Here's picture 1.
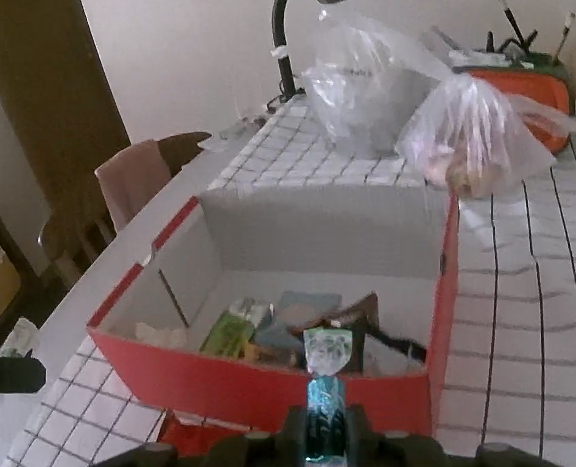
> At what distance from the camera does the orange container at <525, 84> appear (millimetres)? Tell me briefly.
Roughly 544 mm from the viewpoint.
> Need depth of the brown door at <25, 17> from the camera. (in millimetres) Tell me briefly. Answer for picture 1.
About 1879 mm.
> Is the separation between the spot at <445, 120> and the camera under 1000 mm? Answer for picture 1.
Yes
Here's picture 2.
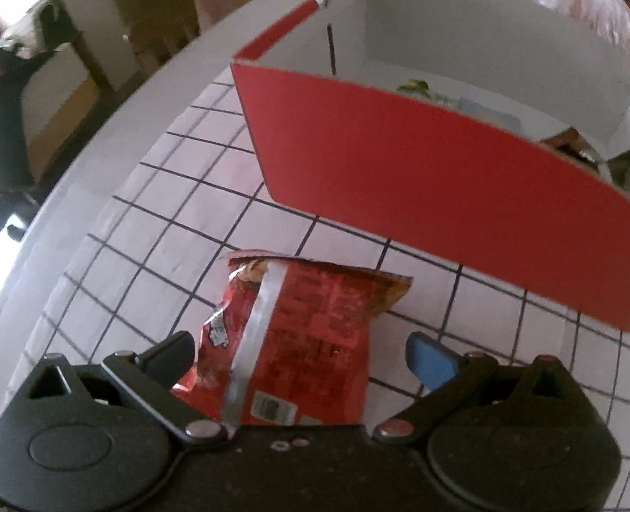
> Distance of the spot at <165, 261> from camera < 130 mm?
No
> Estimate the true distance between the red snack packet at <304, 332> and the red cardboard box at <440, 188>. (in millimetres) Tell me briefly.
Estimated: 81 mm.
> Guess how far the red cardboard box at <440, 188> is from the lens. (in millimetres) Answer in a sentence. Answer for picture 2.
It's 129 mm away.
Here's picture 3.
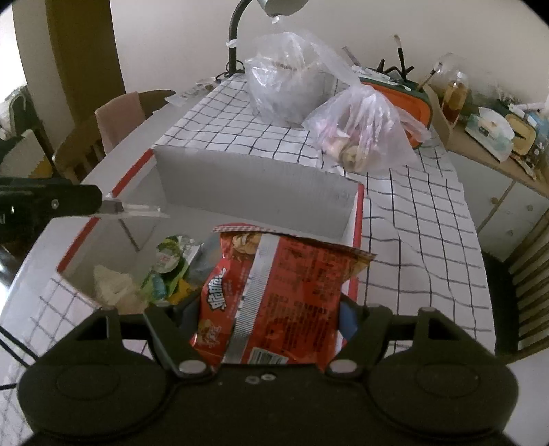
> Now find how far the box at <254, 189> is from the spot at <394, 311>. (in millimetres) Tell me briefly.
Somewhere around 239 mm.
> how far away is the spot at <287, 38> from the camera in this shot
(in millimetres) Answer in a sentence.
I'd estimate 448 mm.
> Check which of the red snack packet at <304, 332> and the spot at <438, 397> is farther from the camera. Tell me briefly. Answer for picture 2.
The red snack packet at <304, 332>, I'd say.
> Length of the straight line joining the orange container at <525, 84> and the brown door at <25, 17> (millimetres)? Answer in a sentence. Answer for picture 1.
They're about 2347 mm apart.
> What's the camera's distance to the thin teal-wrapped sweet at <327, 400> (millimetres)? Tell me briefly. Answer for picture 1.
Somewhere near 119 mm.
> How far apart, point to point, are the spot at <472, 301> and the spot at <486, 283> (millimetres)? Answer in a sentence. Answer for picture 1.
I'd say 32 mm.
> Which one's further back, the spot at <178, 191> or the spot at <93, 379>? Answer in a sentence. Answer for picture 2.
The spot at <178, 191> is deeper.
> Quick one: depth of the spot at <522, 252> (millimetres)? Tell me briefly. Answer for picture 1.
448 mm from the camera.
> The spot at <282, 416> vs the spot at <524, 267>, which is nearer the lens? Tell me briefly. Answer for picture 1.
The spot at <282, 416>, I think.
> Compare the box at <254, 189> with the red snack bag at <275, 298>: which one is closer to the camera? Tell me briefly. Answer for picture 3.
Going with the red snack bag.
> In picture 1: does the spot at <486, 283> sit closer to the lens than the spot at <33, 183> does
Yes
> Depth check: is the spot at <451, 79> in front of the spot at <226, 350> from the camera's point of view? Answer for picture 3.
No
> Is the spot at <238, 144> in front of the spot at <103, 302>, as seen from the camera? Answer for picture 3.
No
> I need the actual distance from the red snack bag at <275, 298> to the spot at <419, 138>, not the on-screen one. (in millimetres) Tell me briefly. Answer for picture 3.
Just about 456 mm.
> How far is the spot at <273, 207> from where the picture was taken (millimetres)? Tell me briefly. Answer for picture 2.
213 mm or so.
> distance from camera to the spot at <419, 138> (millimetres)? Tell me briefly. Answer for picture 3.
Looks like 406 mm.
